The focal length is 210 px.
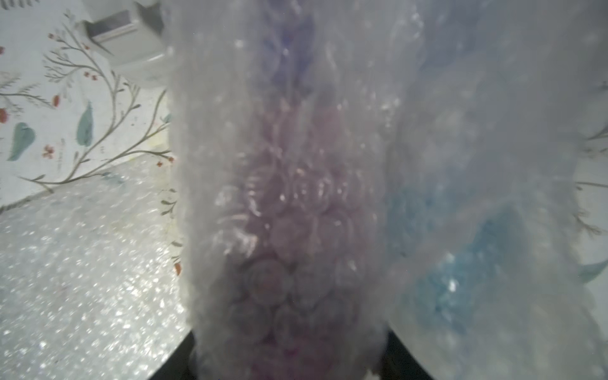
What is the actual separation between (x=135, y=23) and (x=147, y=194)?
0.10m

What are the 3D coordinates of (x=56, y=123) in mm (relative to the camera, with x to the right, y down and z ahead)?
(-184, -45, 165)

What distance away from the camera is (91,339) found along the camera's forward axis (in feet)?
0.57

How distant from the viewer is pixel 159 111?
0.15 metres

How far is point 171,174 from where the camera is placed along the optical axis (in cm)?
15.6

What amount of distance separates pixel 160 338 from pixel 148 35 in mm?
194

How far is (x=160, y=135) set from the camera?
0.510 feet

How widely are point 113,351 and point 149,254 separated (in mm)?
83

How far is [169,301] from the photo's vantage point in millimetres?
162

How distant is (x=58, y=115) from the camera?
0.540 feet

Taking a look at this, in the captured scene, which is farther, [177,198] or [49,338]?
[49,338]

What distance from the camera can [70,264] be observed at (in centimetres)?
17.1

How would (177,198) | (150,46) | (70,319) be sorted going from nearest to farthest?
(150,46), (177,198), (70,319)

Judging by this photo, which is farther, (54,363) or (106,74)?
(54,363)

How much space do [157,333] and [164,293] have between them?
31 millimetres

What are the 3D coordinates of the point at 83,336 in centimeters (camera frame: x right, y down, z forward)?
(-17.0, 11.3, 17.3)

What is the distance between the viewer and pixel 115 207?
0.16 m
